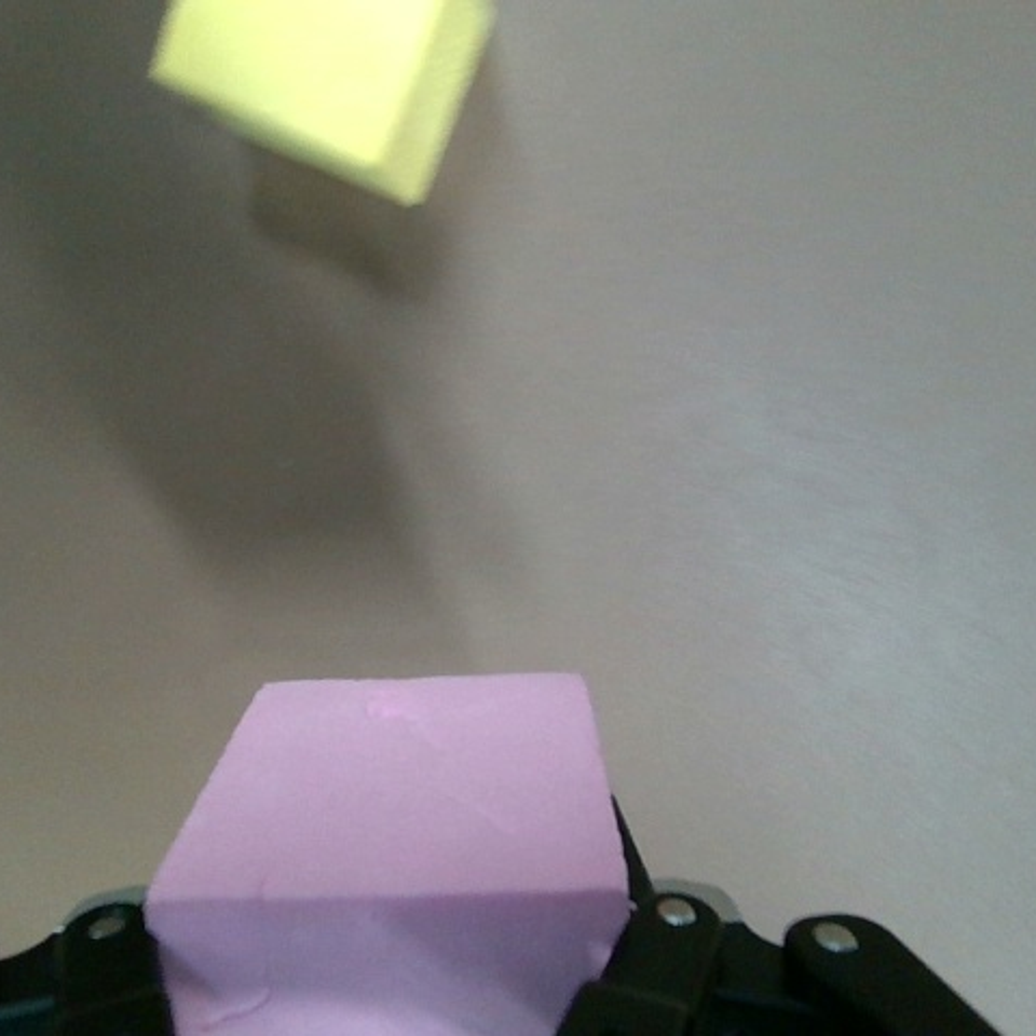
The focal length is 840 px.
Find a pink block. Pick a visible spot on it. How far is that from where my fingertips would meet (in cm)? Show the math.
Where the fingertips would meet: at (418, 825), depth ~ 16.4 cm
Pink block: at (393, 862), depth ~ 11.0 cm
Ahead = object depth - fingertip depth = 11.0 - 16.4 = -5.4 cm
Right of the fingertips ~ 0.0 cm
Down from the fingertips ~ -1.5 cm
Straight-line distance = sqrt(ahead**2 + right**2 + down**2) = sqrt((-5.4)**2 + 0.0**2 + (-1.5)**2) = 5.6 cm
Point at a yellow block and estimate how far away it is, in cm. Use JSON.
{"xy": [350, 87], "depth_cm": 20.5}
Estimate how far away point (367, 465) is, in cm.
28.5
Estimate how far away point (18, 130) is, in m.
0.273
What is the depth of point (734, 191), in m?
0.257
